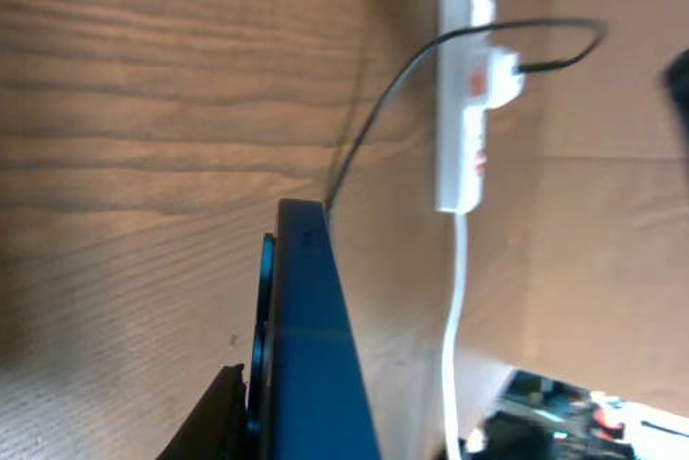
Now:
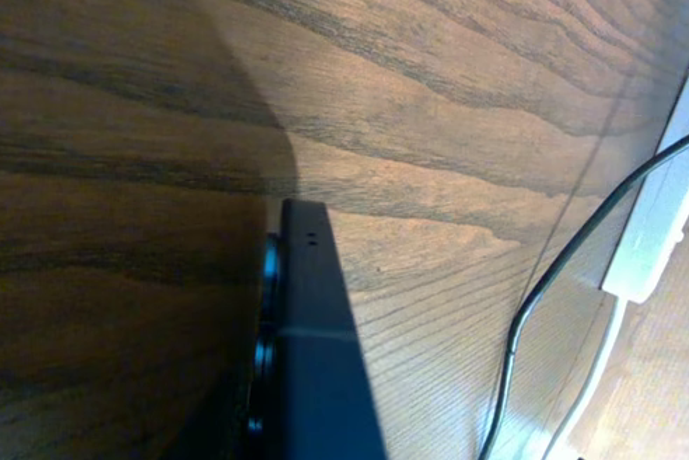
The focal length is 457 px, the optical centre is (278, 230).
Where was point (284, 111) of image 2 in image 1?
[103, 129]
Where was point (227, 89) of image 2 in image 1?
[71, 125]
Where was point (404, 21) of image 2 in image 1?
[156, 77]
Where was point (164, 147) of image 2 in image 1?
[50, 153]
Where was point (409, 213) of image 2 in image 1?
[202, 169]
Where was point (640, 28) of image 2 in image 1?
[356, 35]
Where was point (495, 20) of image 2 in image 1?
[219, 61]
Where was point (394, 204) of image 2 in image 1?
[188, 165]
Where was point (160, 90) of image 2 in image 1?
[42, 131]
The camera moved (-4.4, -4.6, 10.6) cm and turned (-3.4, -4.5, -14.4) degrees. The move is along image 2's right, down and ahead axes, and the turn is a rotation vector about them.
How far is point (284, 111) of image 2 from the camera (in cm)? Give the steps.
Match in image 1: (103, 129)
Lens distortion: small
With the camera's turn undone = (103, 129) rotated by (3.4, 4.5, 14.4) degrees = (173, 67)
Parallax in x = 173 - 284 = -111 px
Pixels from centre = 173 - 278 = -105 px
Depth = (focal length * move right - pixels from centre * move ahead) / parallax = (457 * (-4.4) - (-105) * 10.6) / (-111) = (-2010.8 - (-1113)) / (-111) = -897.8 / (-111) = 8.1 cm
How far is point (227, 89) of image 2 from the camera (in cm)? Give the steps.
Match in image 1: (71, 125)
Lens distortion: small
With the camera's turn undone = (71, 125) rotated by (3.4, 4.5, 14.4) degrees = (144, 56)
Parallax in x = 144 - 227 = -83 px
Pixels from centre = 144 - 278 = -134 px
Depth = (focal length * move right - pixels from centre * move ahead) / parallax = (457 * (-4.4) - (-134) * 10.6) / (-83) = (-2010.8 - (-1420.4)) / (-83) = -590.4 / (-83) = 7.1 cm
